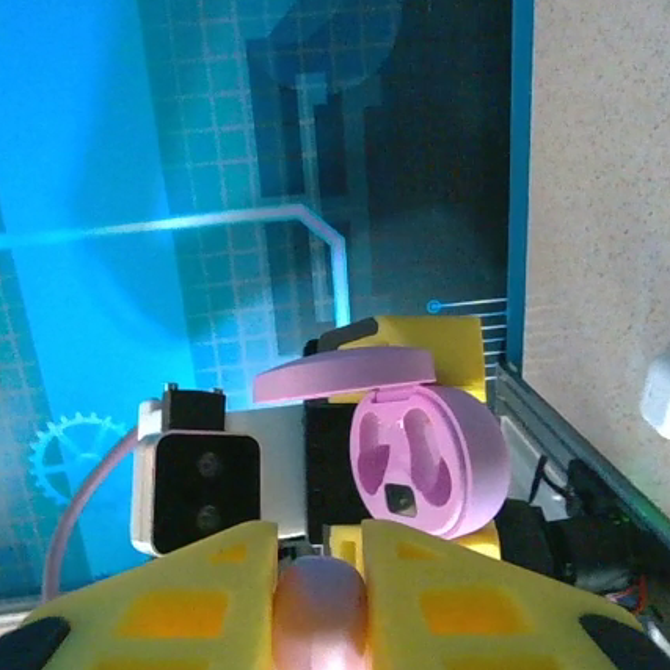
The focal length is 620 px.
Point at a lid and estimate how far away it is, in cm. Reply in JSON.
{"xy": [363, 369], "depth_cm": 14.3}
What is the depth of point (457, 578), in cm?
7.1
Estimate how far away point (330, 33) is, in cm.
68.2
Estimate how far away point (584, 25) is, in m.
0.531
